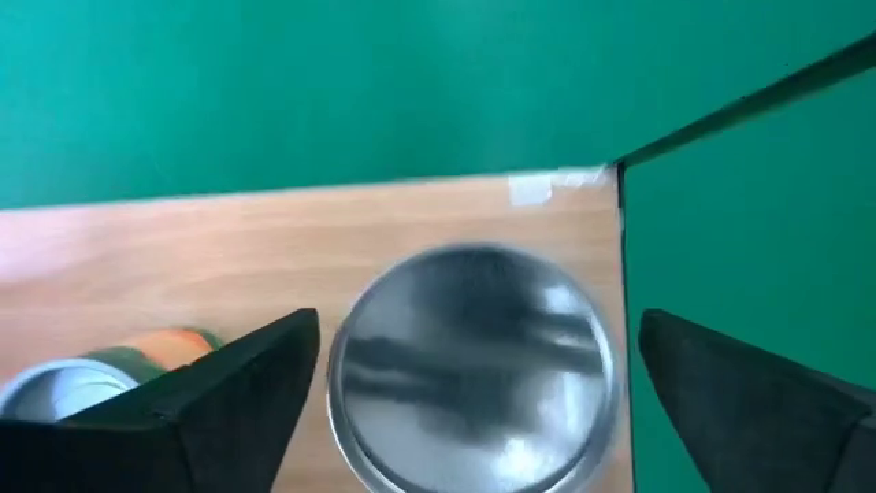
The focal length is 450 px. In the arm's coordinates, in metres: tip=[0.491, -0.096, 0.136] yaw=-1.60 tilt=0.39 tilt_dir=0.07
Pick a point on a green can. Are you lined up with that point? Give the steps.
Green can: at (56, 390)
Going straight down, the gripper lands at: (474, 303)
Error right in the image ≈ -0.137 m
Error up in the image ≈ -0.025 m
Image right, in the arm's axes = (cos(yaw), sin(yaw)) = (cos(-1.60), sin(-1.60)) = (-0.029, -1.000)
Image up, in the arm's axes = (-sin(yaw), cos(yaw)) = (1.000, -0.029)
Move = error right × image right + error up × image up = -0.137 × (-0.029, -1.000) + (-0.025) × (1.000, -0.029) = (-0.021, 0.138) m
Target = tip + move = (0.491, -0.096) + (-0.021, 0.138) = (0.470, 0.042) m
Distance to move = √((-0.021)² + 0.138²) = 0.140 m
Lined up (within 0.02 m)? 0.140 ≥ 0.02, so no
